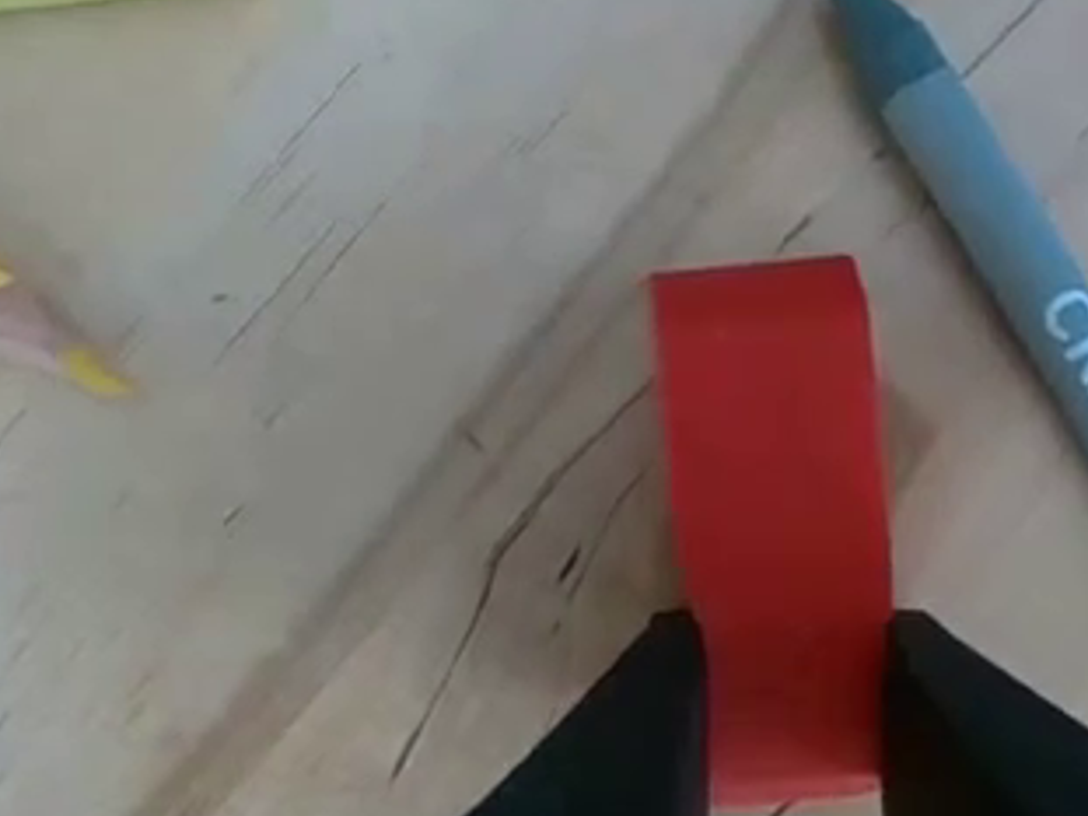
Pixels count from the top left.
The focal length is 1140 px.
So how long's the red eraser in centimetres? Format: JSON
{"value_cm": 4.6}

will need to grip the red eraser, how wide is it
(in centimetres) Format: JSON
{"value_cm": 1.8}

